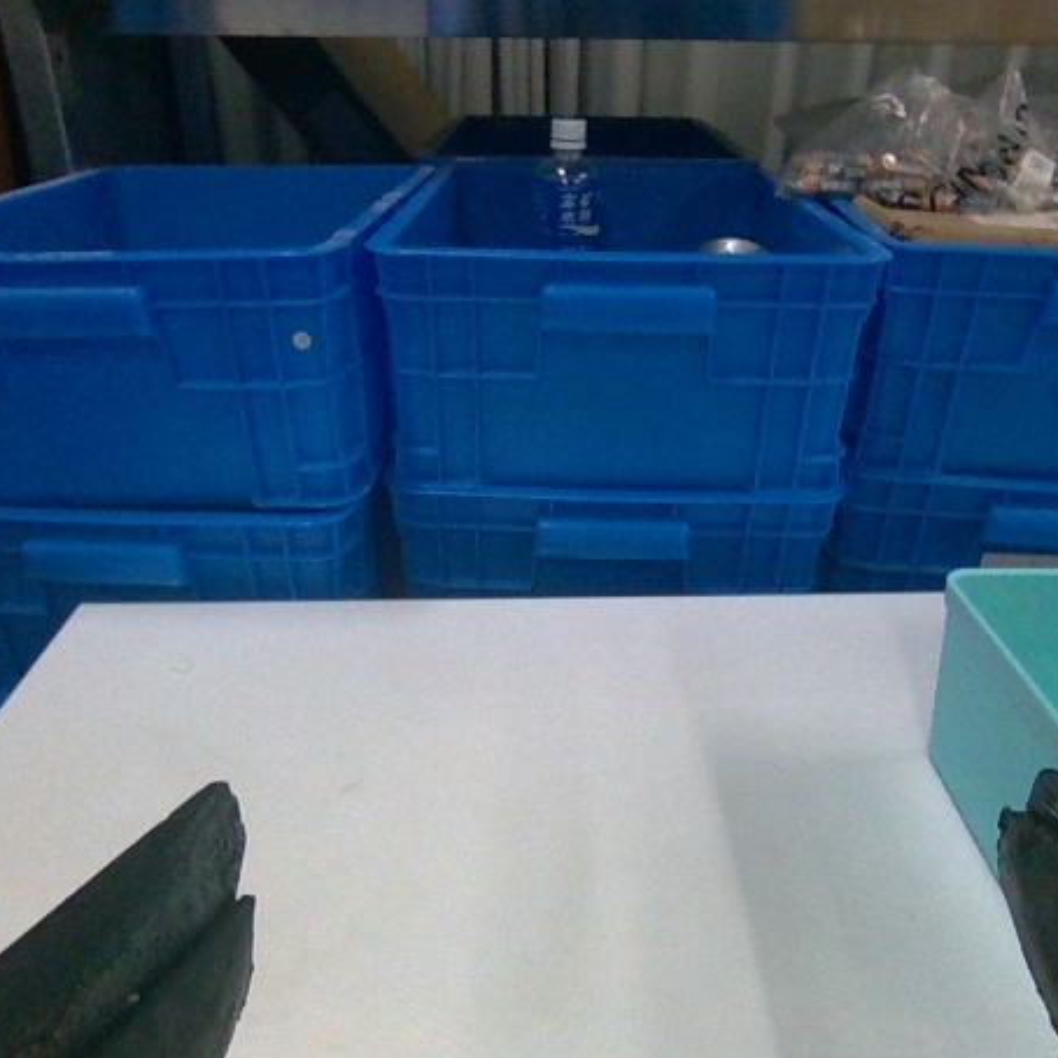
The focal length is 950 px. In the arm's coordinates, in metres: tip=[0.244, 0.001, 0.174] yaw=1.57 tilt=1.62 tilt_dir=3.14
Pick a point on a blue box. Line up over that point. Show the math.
Blue box: pixel (996, 676)
Spot straight below the gripper: below the image
Error right in the image ≈ 0.178 m
Error up in the image ≈ 0.247 m
Image right, in the arm's axes = (cos(yaw), sin(yaw)) = (cos(1.57), sin(1.57)) = (0.001, 1.000)
Image up, in the arm's axes = (-sin(yaw), cos(yaw)) = (-1.000, 0.001)
Move = error right · image right + error up · image up = 0.178 · (0.001, 1.000) + 0.247 · (-1.000, 0.001) = (-0.247, 0.178) m
New position = tip + move = (0.244, 0.001) + (-0.247, 0.178) = (-0.003, 0.179) m
Length of the move = √((-0.247)² + 0.178²) = 0.304 m
Already lined up (within 0.02 m)? 0.304 ≥ 0.02, so no
